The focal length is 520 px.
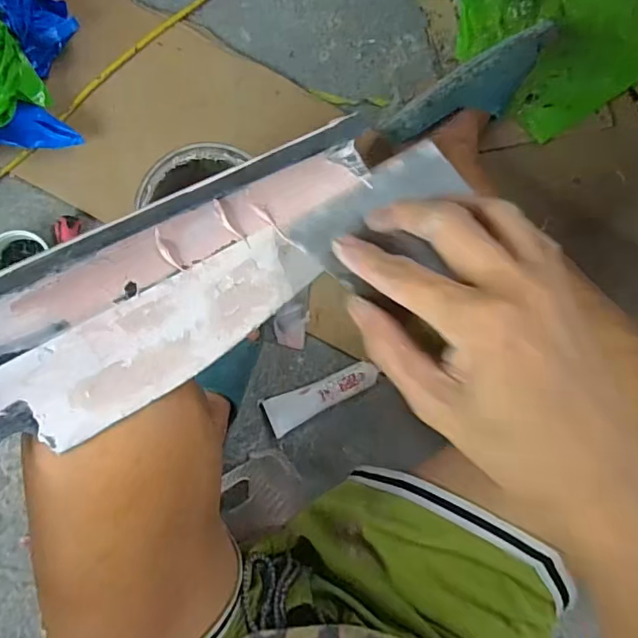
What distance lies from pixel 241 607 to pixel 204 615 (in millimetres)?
54

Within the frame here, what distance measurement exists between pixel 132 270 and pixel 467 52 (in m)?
0.76

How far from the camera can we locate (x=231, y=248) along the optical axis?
272mm

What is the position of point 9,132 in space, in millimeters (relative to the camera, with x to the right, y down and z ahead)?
(-433, -260, 627)

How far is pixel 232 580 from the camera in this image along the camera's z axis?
1.467 feet

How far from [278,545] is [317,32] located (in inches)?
27.64

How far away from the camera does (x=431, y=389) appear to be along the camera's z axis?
240 millimetres

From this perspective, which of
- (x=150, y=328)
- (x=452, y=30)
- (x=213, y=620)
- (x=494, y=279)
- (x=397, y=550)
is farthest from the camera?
(x=452, y=30)

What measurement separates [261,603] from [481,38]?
817 mm

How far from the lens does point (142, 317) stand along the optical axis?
0.26 meters

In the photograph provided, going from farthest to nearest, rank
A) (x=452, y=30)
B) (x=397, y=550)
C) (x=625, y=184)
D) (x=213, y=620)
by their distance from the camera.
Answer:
(x=625, y=184), (x=452, y=30), (x=397, y=550), (x=213, y=620)

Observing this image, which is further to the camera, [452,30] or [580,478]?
[452,30]

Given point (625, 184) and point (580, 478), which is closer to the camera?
point (580, 478)

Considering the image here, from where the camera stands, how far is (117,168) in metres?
0.71

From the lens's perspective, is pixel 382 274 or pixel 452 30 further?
pixel 452 30

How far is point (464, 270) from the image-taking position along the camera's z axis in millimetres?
235

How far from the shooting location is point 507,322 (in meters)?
0.21

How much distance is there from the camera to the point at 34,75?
24.46 inches

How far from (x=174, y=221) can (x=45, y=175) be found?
550 millimetres

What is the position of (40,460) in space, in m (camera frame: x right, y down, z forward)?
(-0.147, 0.072, 0.265)

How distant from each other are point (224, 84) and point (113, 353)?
1.938 feet

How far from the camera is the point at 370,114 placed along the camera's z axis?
79.7 centimetres

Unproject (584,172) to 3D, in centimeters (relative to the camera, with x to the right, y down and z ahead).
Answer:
(40.4, -24.2, 86.8)
